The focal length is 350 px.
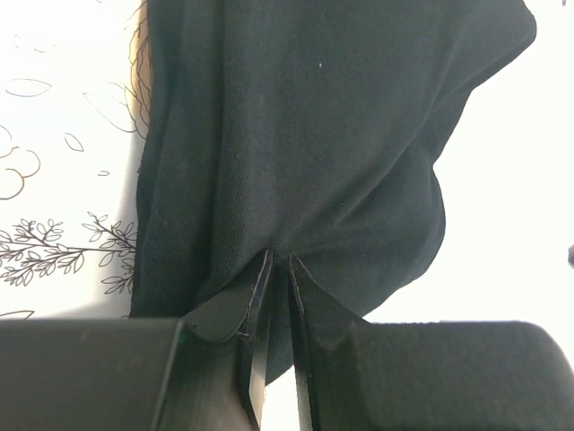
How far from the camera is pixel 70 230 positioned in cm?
9.3

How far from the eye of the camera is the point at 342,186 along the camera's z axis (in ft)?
0.595

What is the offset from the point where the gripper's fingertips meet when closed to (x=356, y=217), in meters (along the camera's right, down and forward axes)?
(0.046, -0.019, 0.055)

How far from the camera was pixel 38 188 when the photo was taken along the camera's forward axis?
0.084 m

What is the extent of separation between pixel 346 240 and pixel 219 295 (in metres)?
0.123

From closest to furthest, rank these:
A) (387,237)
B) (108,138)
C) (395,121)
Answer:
(108,138) < (395,121) < (387,237)

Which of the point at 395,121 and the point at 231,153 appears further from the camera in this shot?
the point at 395,121

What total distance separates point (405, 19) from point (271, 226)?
12.3 centimetres

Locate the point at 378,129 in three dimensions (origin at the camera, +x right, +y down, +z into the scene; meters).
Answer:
(0.054, -0.048, 0.190)

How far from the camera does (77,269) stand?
98 millimetres

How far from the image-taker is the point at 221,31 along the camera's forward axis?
0.108m

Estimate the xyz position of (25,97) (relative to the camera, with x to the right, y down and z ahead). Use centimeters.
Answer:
(-5.6, -2.7, 7.6)

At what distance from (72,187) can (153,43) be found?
1.72 inches

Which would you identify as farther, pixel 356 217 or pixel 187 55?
pixel 356 217

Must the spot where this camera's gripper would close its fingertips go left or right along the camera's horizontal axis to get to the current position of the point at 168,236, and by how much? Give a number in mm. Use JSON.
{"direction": "left", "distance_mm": 35}

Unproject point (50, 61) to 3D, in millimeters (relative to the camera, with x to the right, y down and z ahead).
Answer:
(-51, -35, 78)

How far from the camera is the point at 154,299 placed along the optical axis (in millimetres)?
117

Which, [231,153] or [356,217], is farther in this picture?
[356,217]

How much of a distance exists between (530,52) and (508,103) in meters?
0.043

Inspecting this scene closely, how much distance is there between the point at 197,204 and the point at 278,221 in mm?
46

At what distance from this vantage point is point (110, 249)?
0.340ft

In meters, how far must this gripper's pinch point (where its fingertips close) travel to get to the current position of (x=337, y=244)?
0.062

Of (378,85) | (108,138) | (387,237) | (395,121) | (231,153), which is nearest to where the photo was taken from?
(108,138)

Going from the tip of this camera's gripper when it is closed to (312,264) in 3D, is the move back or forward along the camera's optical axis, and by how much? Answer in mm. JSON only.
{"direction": "forward", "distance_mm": 37}

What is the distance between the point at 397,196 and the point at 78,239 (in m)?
0.192

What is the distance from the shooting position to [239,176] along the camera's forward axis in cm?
12.1

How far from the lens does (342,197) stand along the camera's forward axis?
0.605ft
